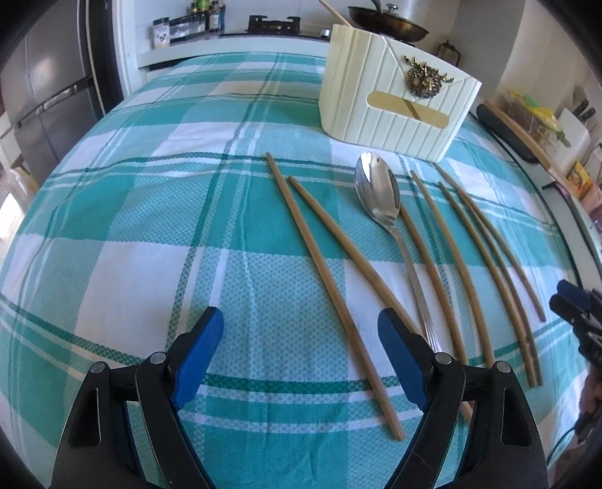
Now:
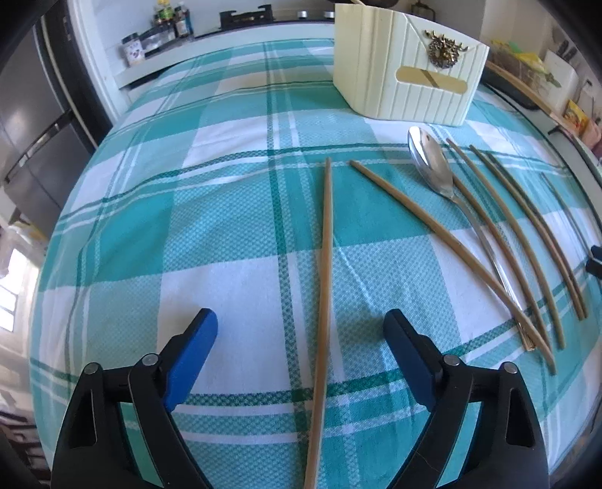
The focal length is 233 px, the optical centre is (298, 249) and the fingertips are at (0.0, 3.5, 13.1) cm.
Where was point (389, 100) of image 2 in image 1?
[358, 124]
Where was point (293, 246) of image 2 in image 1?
[204, 242]
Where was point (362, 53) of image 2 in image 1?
[338, 73]
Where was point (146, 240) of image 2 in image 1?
[103, 211]
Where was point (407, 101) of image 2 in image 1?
[377, 128]
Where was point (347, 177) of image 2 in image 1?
[280, 190]
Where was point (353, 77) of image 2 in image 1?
[328, 96]
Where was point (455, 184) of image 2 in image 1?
[402, 216]
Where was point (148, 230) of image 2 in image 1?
[107, 203]
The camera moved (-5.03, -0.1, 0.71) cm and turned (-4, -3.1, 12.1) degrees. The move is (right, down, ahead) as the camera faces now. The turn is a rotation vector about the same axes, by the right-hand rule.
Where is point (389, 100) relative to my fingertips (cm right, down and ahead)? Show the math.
Same point in image 1: (358, 124)
Lens distortion: too large to triangulate
Estimated depth ≈ 18.8 cm
Right of the camera ≈ 9.2 cm
Down from the camera ≈ -15.1 cm
From the fingertips = (right, down, depth) − fingertips = (9.2, -15.1, 18.8) − (0.0, 3.5, 13.1) = (9.2, -18.6, 5.7) cm
Would the fingertips close on that exact spot? no
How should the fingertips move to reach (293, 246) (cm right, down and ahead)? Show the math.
Same point in image 1: (204, 242)
Lens distortion: small
Without the rotation = (204, 242) rotated by (4, 3.1, -12.1) degrees = (217, 244)
Shift in x = 217 − 293 = -76 px
Pixels from centre = 217 − 298 = -81 px
Depth = (focal length × move right − pixels from centre × move ahead) / shift = (233 × (-5.03) − (-81) × 0.71) / (-76) = (-1171.99 − (-57.51)) / (-76) = -1114.48 / (-76) = 14.7 cm
Right of the camera = (x − centre x) × depth / focal length = (293 − 298) × 14.7 / 233 = -0.3 cm
Down from the camera = (y − centre y) × depth / focal length = (246 − 249) × 14.7 / 233 = -0.2 cm
From the fingertips = (right, down, depth) − fingertips = (-0.3, -0.2, 14.7) − (0.0, 3.5, 13.1) = (-0.3, -3.7, 1.6) cm
Would the fingertips close on that exact spot? no
